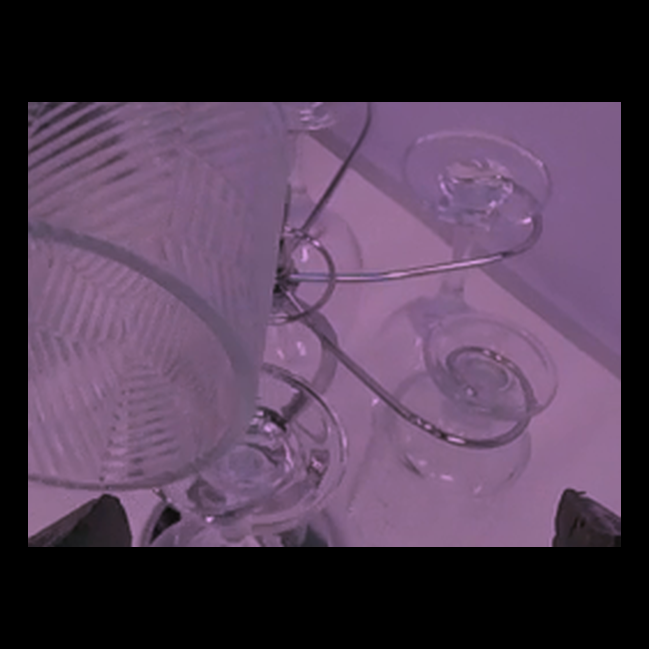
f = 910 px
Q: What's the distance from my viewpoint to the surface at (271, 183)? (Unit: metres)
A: 0.166 m
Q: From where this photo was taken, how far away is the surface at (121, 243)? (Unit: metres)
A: 0.135 m
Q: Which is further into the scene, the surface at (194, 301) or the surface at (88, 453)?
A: the surface at (88, 453)
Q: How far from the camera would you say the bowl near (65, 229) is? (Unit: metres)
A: 0.135 m
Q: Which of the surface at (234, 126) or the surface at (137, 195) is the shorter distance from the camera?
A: the surface at (137, 195)
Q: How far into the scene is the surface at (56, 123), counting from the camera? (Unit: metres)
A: 0.148 m
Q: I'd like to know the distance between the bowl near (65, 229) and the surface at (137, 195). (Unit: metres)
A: 0.012 m
